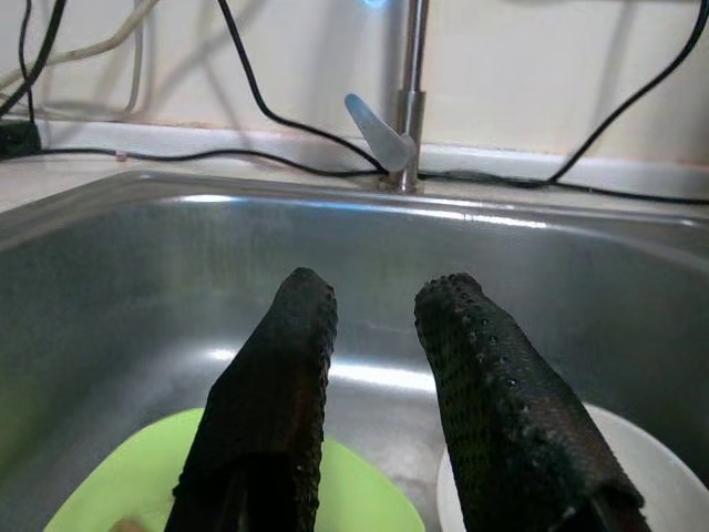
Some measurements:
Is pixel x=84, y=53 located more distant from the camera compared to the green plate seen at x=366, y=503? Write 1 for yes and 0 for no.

1

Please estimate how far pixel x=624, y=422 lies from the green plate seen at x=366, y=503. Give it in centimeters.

18.7 cm

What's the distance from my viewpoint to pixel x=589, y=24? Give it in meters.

0.386 m

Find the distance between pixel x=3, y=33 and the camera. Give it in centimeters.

44.5 cm

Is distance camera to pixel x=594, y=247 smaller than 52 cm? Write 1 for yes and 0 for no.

1

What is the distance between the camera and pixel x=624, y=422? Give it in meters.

0.304 m

